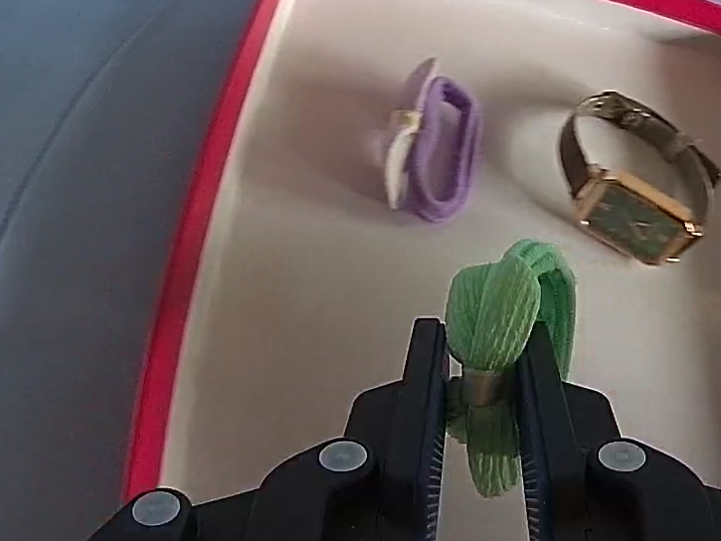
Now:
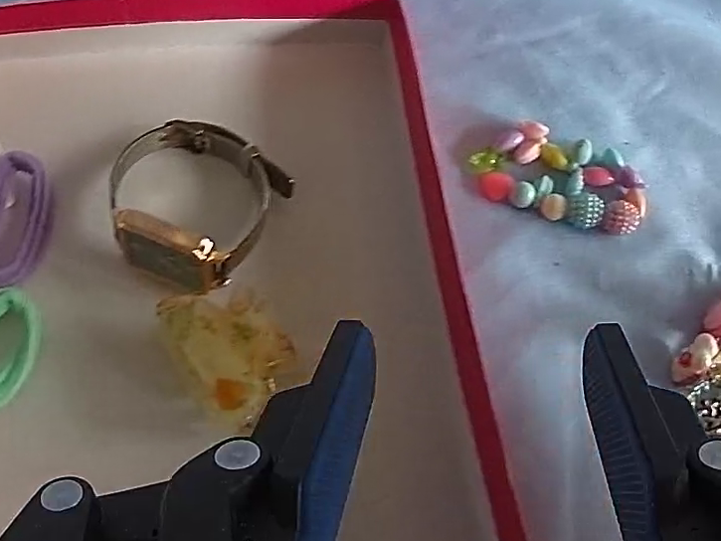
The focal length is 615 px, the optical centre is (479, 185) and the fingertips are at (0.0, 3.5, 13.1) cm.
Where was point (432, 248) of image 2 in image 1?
out of view
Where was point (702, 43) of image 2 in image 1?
out of view
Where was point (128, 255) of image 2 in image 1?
[586, 213]
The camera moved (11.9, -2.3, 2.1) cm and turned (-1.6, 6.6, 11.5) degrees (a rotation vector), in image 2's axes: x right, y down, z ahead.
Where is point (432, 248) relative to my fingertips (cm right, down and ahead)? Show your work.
In image 1: out of view, so can't triangulate
Depth ≈ 19.0 cm
Right of the camera = (x - centre x) · depth / focal length = (432 - 479) · 19.0 / 615 = -1.5 cm
Down from the camera = (y - centre y) · depth / focal length = (248 - 185) · 19.0 / 615 = 1.9 cm
Offset = (right, down, depth) - fingertips = (-1.5, 1.9, 19.0) - (0.0, 3.5, 13.1) = (-1.5, -1.6, 5.9) cm
Would closing now pinch that exact spot? no
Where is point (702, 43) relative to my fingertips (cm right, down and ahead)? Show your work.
In image 1: out of view, so can't triangulate
Depth ≈ 27.2 cm
Right of the camera ≈ 10.5 cm
Down from the camera ≈ -6.7 cm
Offset = (right, down, depth) - fingertips = (10.5, -6.7, 27.2) - (0.0, 3.5, 13.1) = (10.5, -10.2, 14.1) cm
Would closing now pinch that exact spot? no
